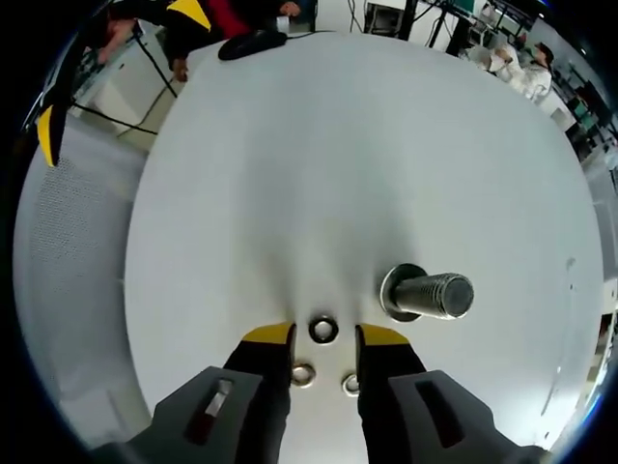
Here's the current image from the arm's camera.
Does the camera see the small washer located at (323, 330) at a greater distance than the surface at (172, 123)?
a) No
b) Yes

a

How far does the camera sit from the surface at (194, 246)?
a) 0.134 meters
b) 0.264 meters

a

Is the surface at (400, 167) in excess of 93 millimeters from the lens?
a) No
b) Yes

b

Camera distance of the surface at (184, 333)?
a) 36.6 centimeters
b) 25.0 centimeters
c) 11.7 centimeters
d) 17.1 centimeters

c

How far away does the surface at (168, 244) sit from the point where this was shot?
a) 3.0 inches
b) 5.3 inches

b

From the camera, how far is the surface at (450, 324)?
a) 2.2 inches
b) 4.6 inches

b

